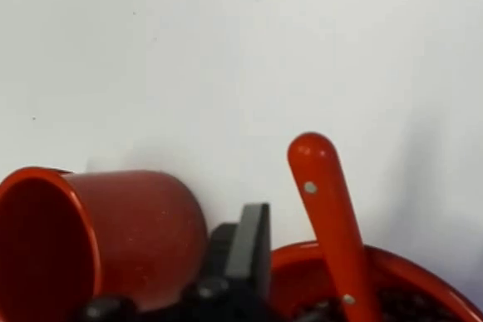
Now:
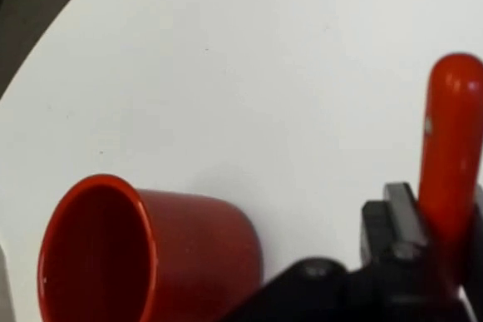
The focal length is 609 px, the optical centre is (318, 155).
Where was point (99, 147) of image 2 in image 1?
[29, 113]
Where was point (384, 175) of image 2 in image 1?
hidden
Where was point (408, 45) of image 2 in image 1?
[340, 20]
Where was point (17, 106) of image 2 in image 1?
out of view
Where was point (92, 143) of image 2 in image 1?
[22, 108]
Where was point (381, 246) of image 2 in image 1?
on the gripper
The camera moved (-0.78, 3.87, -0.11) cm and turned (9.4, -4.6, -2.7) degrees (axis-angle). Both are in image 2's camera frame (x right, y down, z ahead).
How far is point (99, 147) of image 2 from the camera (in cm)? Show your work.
Match in image 1: (29, 113)
Lens distortion: small
Corrected for the turn = (29, 113) rotated by (-9.4, 4.6, 2.7) degrees = (87, 201)
Shift in y = 201 − 147 = 54 px
Pixels from centre = 201 − 155 = 46 px
Depth = (focal length × move down − pixels from centre × move ahead) / shift = (609 × 3.87 − 46 × (-0.11)) / 54 = (2356.83 − (-5.06)) / 54 = 2361.89 / 54 = 43.7 cm
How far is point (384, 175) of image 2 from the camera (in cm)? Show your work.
Match in image 1: hidden, so can't triangulate
Depth by eye ≈ 29.6 cm
